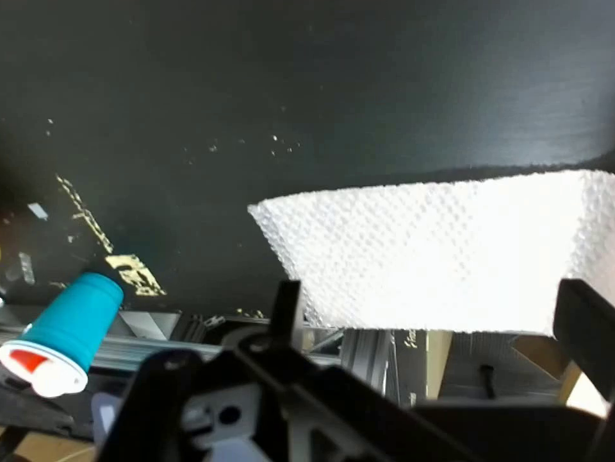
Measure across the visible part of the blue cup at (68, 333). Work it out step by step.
True size ≈ 8.6 cm
Edges: (46, 308), (92, 361)
Size in pixels = √((92 - 46)² + (361 - 308)²) = 70 px
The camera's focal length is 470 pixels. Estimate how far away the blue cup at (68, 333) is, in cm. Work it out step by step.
Depth = focal length × true size / size in pixels = 470 × 8.6 / 70 = 57.7 cm
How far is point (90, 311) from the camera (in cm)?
56.9
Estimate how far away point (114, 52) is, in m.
0.381
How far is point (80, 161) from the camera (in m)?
0.477
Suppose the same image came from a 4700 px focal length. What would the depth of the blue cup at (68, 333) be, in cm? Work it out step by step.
Depth = focal length × true size / size in pixels = 4700 × 8.6 / 70 = 577.4 cm
